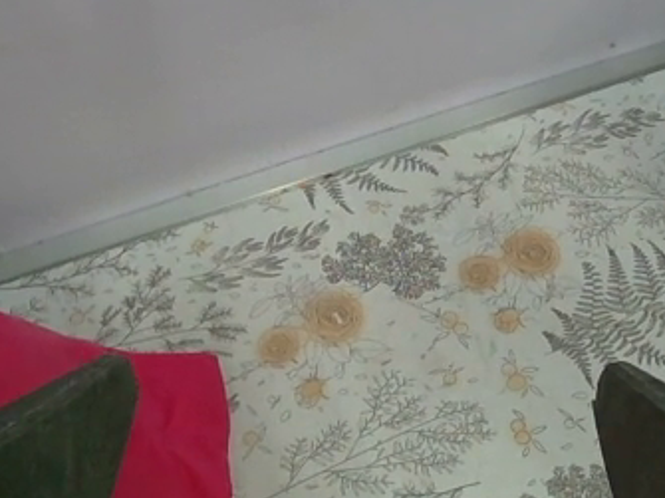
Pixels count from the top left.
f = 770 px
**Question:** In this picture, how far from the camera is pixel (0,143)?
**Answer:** 483 mm

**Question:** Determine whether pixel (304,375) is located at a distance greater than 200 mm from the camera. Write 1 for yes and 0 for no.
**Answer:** 1

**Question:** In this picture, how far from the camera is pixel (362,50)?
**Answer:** 531 mm

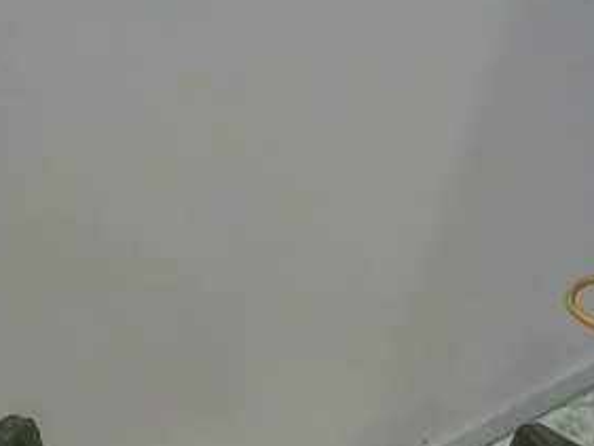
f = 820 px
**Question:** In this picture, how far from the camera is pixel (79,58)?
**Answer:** 426 mm

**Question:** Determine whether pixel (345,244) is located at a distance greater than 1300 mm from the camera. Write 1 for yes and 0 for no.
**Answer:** 0

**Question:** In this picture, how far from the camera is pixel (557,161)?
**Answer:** 660 mm

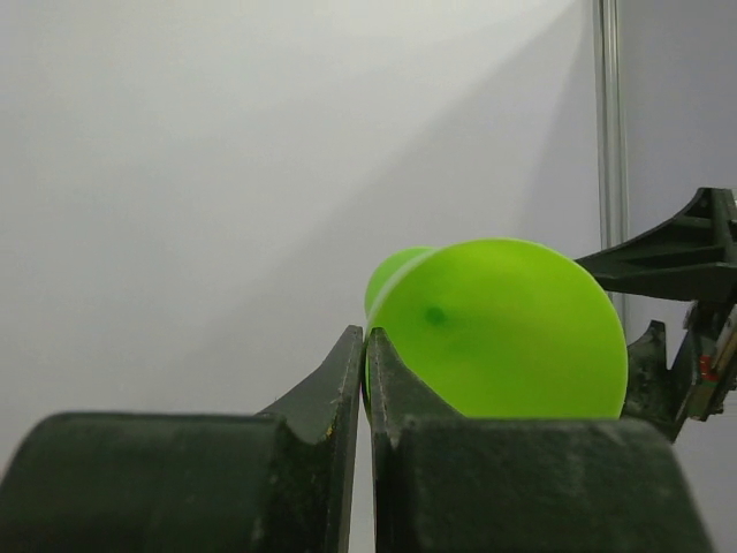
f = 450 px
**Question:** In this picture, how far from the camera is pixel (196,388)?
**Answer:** 502 mm

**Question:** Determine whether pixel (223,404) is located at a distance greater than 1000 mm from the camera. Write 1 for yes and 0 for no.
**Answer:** 0

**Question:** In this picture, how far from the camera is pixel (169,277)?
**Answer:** 487 mm

